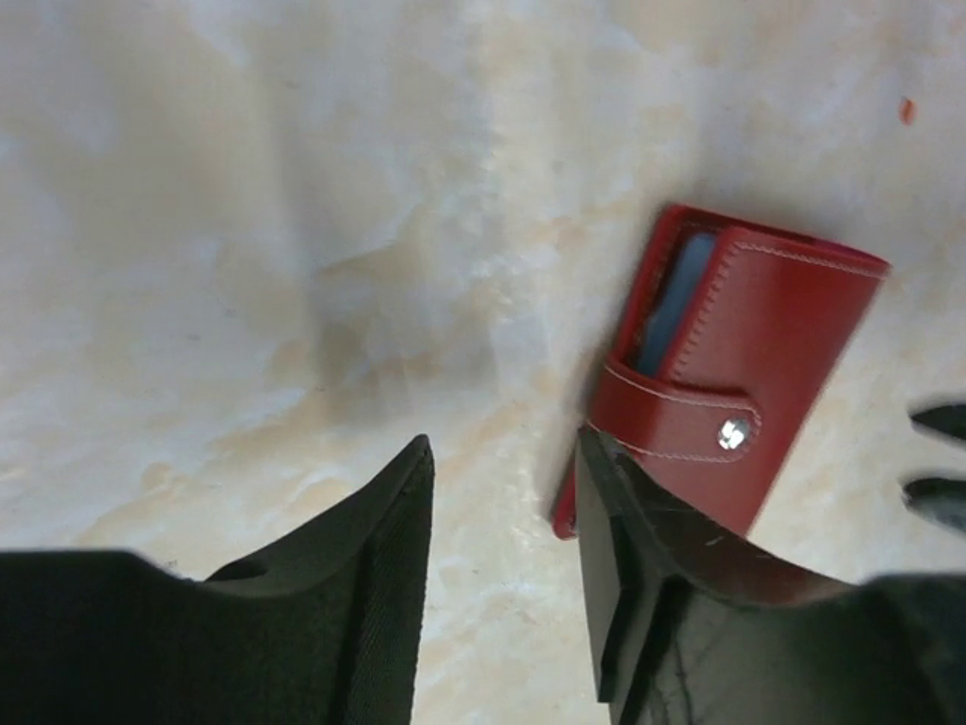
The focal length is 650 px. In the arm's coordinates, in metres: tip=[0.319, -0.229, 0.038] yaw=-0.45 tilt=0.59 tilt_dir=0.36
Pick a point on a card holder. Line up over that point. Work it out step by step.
Card holder: pixel (704, 401)
Going straight down, the gripper lands at: (475, 400)
Gap right in the picture ≈ 0.055 m
Gap up in the picture ≈ -0.002 m
Picture right, in the arm's axes = (cos(yaw), sin(yaw)) = (cos(-0.45), sin(-0.45)) = (0.900, -0.435)
Picture up, in the arm's axes = (-sin(yaw), cos(yaw)) = (0.435, 0.900)
Move = gap right × picture right + gap up × picture up = 0.055 × (0.900, -0.435) + (-0.002) × (0.435, 0.900) = (0.049, -0.026) m
Target = tip + move = (0.319, -0.229) + (0.049, -0.026) = (0.368, -0.255) m
Length of the move = √(0.049² + (-0.026)²) = 0.055 m
Lined up before moving (within 0.02 m)? 0.055 ≥ 0.02, so no
